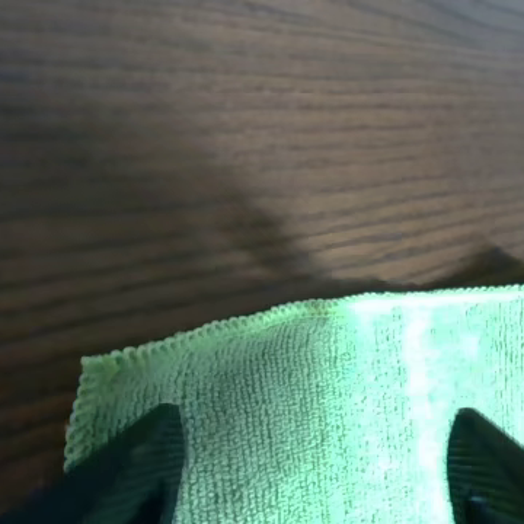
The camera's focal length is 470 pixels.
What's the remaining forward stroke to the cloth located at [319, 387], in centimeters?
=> Around 2.8 cm to go.
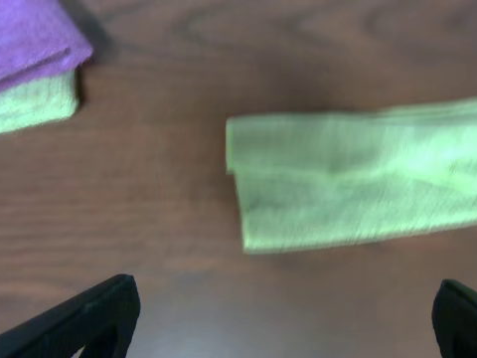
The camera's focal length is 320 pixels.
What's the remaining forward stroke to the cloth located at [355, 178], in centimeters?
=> Around 20.1 cm to go.
